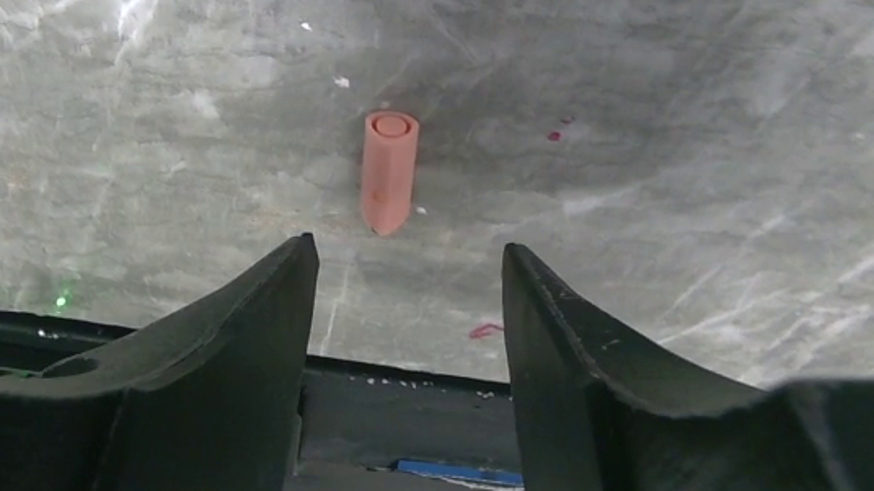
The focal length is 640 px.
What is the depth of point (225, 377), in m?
0.086
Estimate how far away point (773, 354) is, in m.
0.214
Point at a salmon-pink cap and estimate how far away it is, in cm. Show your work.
Pixel: (388, 172)
Edge pixels: (362, 171), (413, 175)
Span in the image = √((413 − 362)² + (175 − 171)²) = 51 px
True span ≈ 1.2 cm
Depth = focal length × true span / span in the image = 640 × 1.2 / 51 = 15.1 cm
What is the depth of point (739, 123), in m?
0.149
